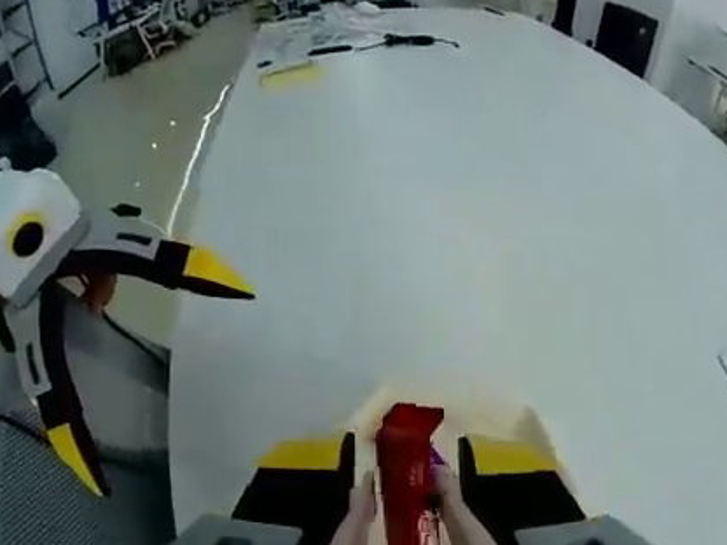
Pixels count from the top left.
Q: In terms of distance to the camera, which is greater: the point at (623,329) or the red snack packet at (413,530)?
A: The point at (623,329)
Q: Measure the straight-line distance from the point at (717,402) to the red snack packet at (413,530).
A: Approx. 375 millimetres
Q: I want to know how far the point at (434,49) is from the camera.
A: Approx. 852 millimetres
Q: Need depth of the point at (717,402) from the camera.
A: Approx. 230 millimetres
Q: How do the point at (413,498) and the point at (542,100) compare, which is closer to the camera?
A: The point at (413,498)
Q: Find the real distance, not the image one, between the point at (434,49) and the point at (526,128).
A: Approx. 471 millimetres
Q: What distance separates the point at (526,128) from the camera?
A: Approx. 556 millimetres
